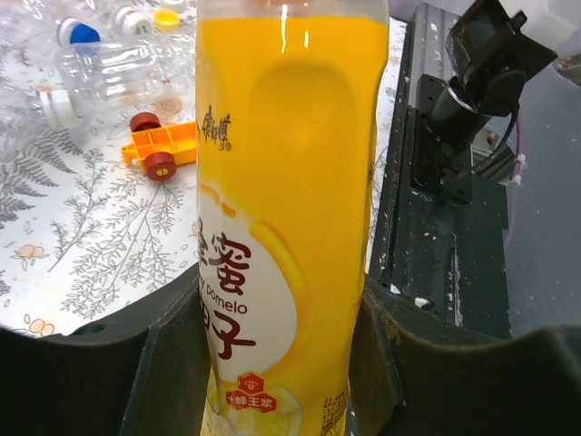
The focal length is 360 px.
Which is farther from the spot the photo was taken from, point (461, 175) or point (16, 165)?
point (461, 175)
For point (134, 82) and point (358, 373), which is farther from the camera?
point (134, 82)
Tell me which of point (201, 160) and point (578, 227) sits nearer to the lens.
point (201, 160)
